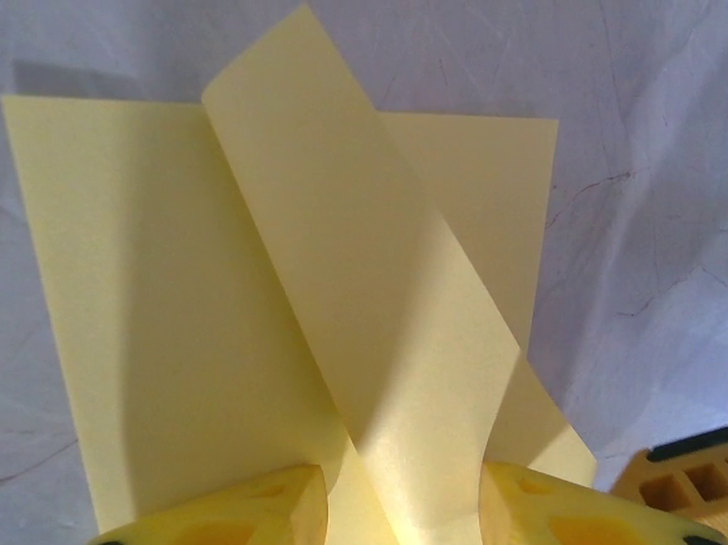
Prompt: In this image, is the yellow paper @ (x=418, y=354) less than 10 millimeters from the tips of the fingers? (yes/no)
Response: No.

